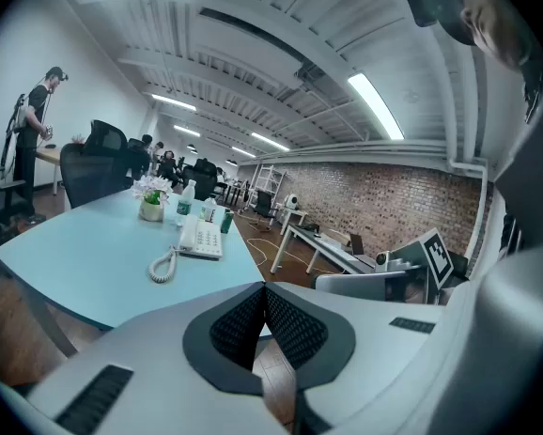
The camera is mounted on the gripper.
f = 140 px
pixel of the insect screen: insect screen not visible
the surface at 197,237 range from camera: 0.51 metres
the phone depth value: 0.51 metres
